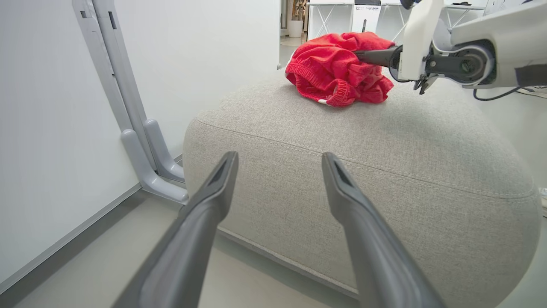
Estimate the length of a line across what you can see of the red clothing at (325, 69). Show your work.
Real size: about 15.6 cm
Edge pixels: (285, 71), (380, 68)
Size in the image = sqrt((380 - 285)^2 + (71 - 68)^2) = 95 px
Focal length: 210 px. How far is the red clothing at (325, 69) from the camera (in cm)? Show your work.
Depth = focal length * real size / size in the image = 210 * 15.6 / 95 = 34.5 cm
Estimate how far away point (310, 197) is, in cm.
28.2
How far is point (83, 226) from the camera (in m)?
0.473
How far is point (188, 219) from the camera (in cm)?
6.6
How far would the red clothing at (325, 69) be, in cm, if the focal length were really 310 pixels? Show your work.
Depth = focal length * real size / size in the image = 310 * 15.6 / 95 = 50.9 cm
